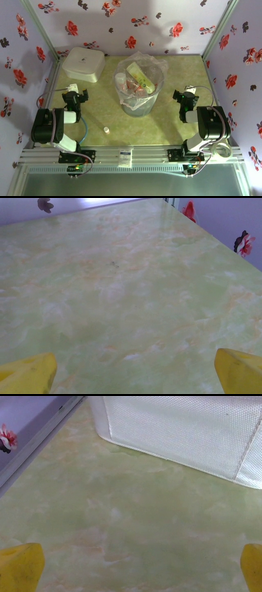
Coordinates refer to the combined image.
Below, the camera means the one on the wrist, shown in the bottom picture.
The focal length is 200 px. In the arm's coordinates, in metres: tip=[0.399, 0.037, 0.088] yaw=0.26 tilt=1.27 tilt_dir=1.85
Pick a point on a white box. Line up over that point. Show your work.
White box: pixel (195, 422)
Going straight down, the gripper lands at: (147, 586)
Gap right in the image ≈ 0.046 m
Gap up in the image ≈ 0.116 m
Image right, in the arm's axes = (cos(yaw), sin(yaw)) = (cos(0.26), sin(0.26)) = (0.966, 0.257)
Image up, in the arm's axes = (-sin(yaw), cos(yaw)) = (-0.257, 0.966)
Move = gap right × image right + gap up × image up = 0.046 × (0.966, 0.257) + 0.116 × (-0.257, 0.966) = (0.015, 0.124) m
New position = tip + move = (0.399, 0.037) + (0.015, 0.124) = (0.414, 0.161) m
Length of the move = √(0.015² + 0.124²) = 0.125 m
Already lined up (within 0.02 m)? 0.125 ≥ 0.02, so no
